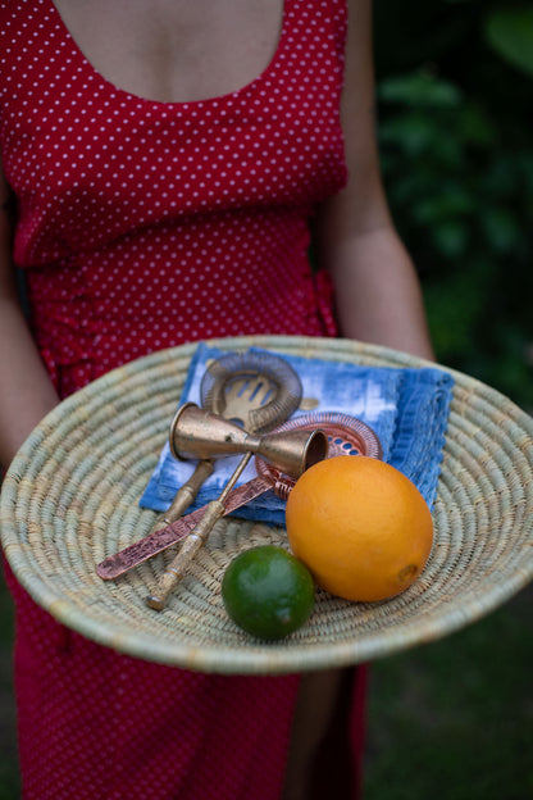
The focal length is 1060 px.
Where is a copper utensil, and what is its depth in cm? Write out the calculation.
Position in the image: (265, 481)
Opposite edges: (99, 573), (363, 422)
Span in the image = √((363 - 99)² + (573 - 422)²) = 304 px
Real span ≈ 18.1 cm
Depth = focal length · real span / span in the image = 1060 · 18.1 / 304 = 63.1 cm
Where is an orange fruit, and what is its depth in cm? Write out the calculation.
Position in the image: (359, 527)
Opposite edges: (303, 475), (414, 580)
Span in the image = √((414 - 303)² + (580 - 475)²) = 153 px
Real span ≈ 8.1 cm
Depth = focal length · real span / span in the image = 1060 · 8.1 / 153 = 56.1 cm
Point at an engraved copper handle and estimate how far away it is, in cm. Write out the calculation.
Position in the image: (183, 528)
Opposite edges: (96, 572), (283, 477)
Span in the image = √((283 - 96)² + (572 - 477)²) = 210 px
Real span ≈ 11.8 cm
Depth = focal length · real span / span in the image = 1060 · 11.8 / 210 = 59.6 cm
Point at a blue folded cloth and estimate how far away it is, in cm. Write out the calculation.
Position in the image: (335, 391)
Opposite edges: (158, 463), (450, 401)
Span in the image = √((450 - 158)² + (463 - 401)²) = 299 px
Real span ≈ 19.1 cm
Depth = focal length · real span / span in the image = 1060 · 19.1 / 299 = 67.7 cm
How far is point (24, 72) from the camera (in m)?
0.649
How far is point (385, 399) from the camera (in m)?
0.685
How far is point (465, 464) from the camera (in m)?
0.661
